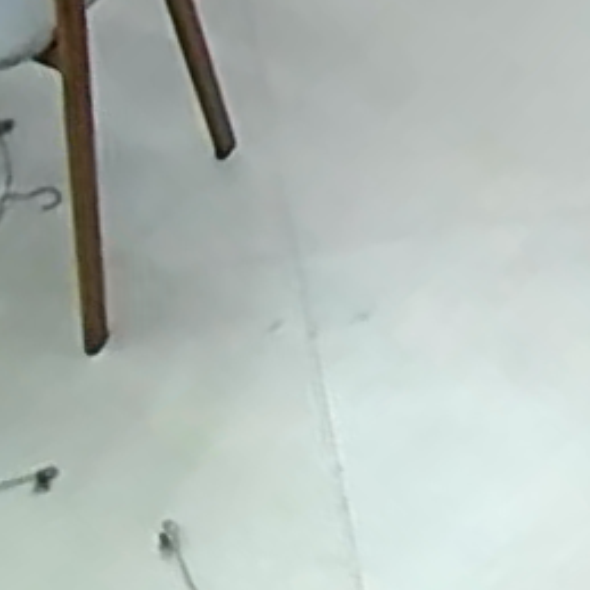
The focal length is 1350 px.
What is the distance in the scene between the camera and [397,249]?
159.5cm

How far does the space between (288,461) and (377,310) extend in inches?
8.14

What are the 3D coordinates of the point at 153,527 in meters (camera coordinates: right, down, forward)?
(-0.143, 0.236, 1.371)

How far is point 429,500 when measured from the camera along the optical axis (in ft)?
4.59

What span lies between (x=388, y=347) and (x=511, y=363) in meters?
0.14

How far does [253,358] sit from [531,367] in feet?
1.03

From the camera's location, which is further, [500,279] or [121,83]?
[500,279]

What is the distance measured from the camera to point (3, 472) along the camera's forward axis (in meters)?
1.42

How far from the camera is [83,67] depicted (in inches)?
52.88

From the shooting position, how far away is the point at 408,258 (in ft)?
5.15

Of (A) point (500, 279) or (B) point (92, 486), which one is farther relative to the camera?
(A) point (500, 279)

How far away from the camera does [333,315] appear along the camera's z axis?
1.51 m

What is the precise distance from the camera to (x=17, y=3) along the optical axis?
1284 millimetres

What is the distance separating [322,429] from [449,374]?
0.17 m

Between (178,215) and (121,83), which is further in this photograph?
(178,215)

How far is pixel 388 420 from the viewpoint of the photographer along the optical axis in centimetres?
145.9

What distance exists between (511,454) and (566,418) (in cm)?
8.2

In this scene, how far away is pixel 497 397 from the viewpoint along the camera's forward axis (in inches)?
58.84

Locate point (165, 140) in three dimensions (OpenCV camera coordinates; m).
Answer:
(-0.145, -0.173, 1.540)

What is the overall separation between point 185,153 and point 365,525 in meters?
0.49

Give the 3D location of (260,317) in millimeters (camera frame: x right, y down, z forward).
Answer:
(-38, 26, 1541)
